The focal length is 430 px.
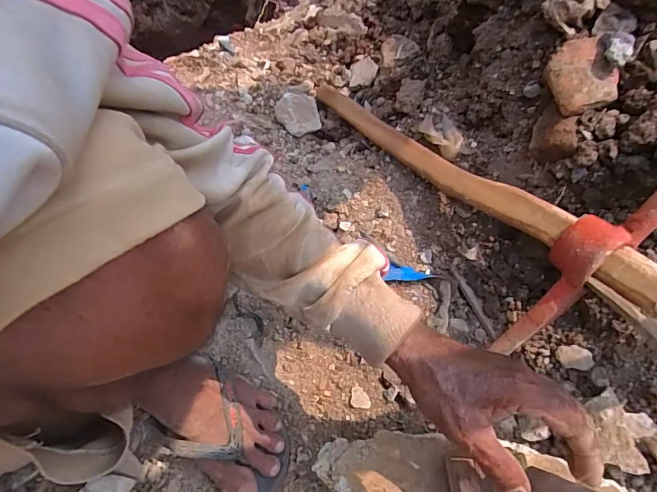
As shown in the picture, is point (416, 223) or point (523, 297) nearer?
point (523, 297)

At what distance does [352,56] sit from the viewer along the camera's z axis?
0.865m

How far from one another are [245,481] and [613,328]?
44.4 centimetres

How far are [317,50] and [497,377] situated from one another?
2.545 feet

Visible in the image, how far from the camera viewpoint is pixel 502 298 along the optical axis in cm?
57.4

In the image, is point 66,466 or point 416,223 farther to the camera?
point 416,223

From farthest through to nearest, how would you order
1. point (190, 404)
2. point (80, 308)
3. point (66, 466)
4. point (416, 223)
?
point (416, 223) → point (190, 404) → point (66, 466) → point (80, 308)

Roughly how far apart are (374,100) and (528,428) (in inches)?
23.15

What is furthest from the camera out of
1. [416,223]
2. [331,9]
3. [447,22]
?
[331,9]

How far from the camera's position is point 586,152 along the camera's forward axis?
48.8 centimetres

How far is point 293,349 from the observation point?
0.563 metres

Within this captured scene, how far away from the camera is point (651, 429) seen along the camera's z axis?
0.455 meters

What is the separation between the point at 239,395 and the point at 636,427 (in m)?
0.435

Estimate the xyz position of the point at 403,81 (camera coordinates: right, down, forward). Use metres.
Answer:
(0.131, -0.288, 0.754)

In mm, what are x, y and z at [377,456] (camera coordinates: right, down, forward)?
(50, 212, 436)

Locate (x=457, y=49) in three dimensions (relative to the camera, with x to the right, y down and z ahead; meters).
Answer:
(0.225, -0.343, 0.753)

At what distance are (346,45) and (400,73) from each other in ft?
0.517

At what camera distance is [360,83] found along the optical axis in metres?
0.836

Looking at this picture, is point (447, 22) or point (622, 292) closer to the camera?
point (622, 292)

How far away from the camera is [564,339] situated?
0.523 metres

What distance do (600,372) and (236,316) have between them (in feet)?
1.472

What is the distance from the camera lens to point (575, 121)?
0.503 metres

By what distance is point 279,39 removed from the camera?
0.939 meters
